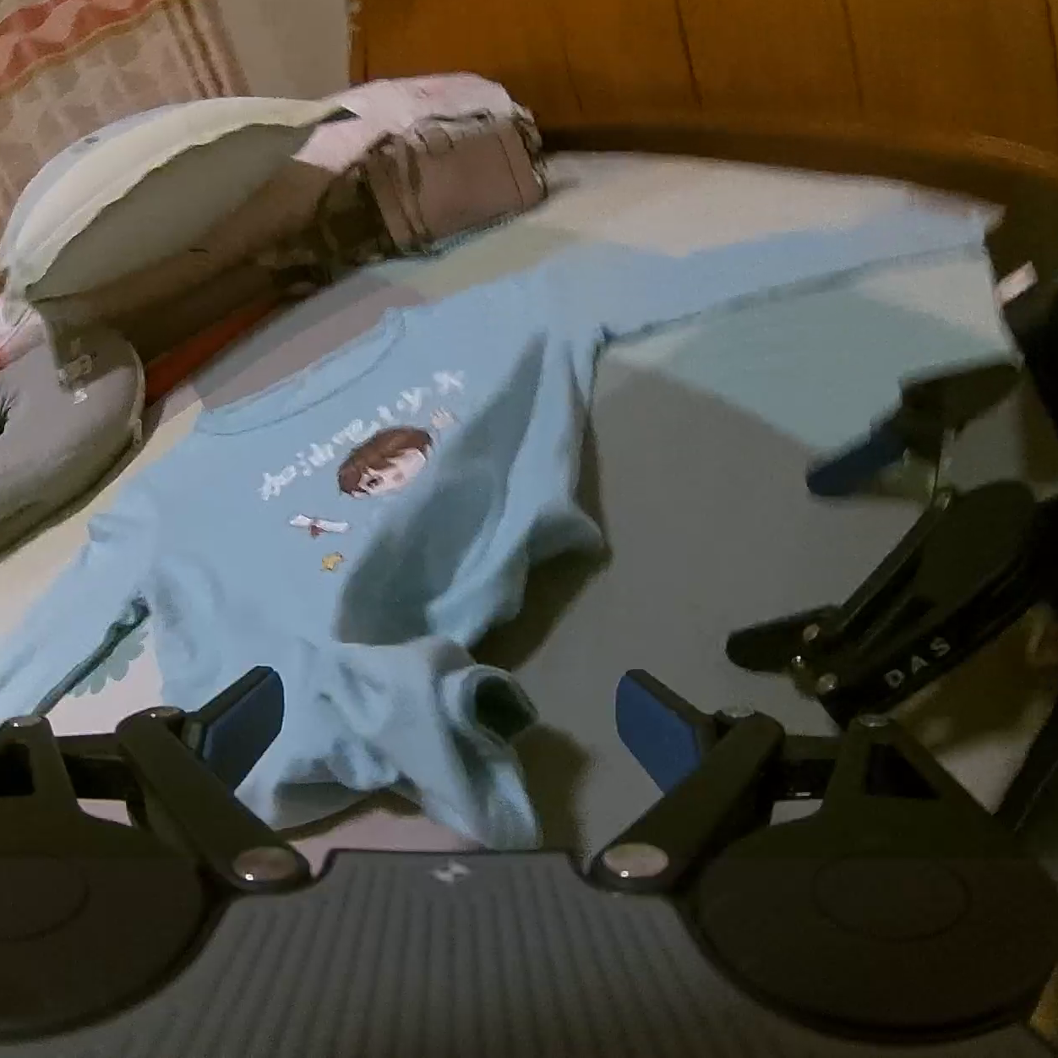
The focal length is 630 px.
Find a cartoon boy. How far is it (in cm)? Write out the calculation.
Pixel: (387, 463)
Endpoints: (343, 491), (426, 433)
Apparent span = sqrt((426 - 343)^2 + (491 - 433)^2) = 101 px
Physical span ≈ 6.4 cm
Distance = focal length * physical span / apparent span = 630 * 6.4 / 101 = 39.9 cm
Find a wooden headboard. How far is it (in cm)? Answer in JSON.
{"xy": [794, 46], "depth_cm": 50.3}
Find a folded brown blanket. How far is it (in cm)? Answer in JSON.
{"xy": [450, 171], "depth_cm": 68.7}
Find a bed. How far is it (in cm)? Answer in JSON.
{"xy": [693, 431], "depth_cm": 32.0}
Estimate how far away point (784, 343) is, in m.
0.351
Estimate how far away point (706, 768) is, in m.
0.080
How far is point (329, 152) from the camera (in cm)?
74.4
